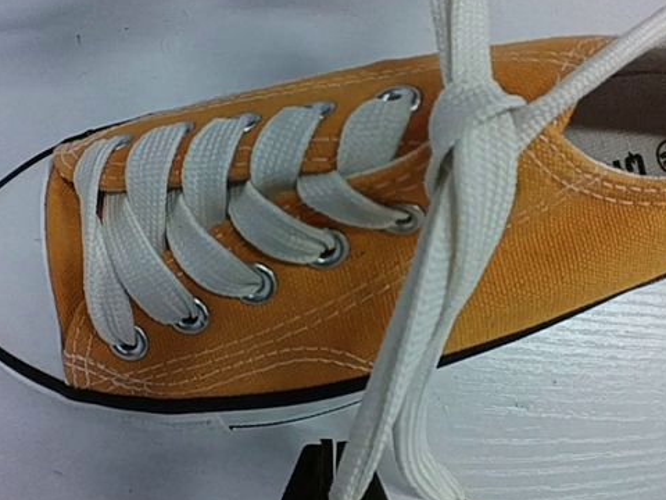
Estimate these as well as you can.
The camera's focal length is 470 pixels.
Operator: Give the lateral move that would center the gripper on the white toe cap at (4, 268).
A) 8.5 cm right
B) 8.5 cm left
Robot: B)
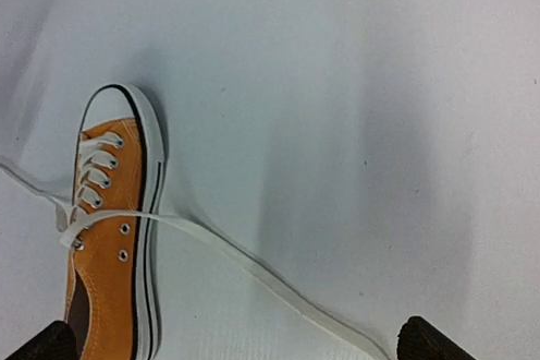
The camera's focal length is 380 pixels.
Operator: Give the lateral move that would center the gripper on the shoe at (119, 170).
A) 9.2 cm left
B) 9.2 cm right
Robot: A)
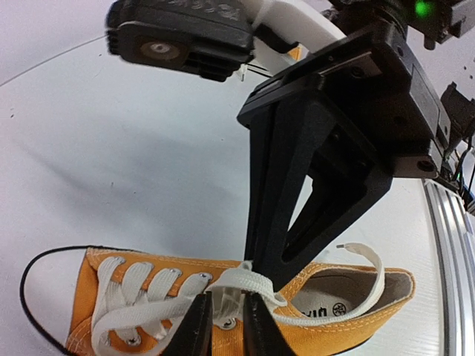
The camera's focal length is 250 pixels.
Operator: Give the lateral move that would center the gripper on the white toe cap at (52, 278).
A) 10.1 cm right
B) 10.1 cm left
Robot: B)
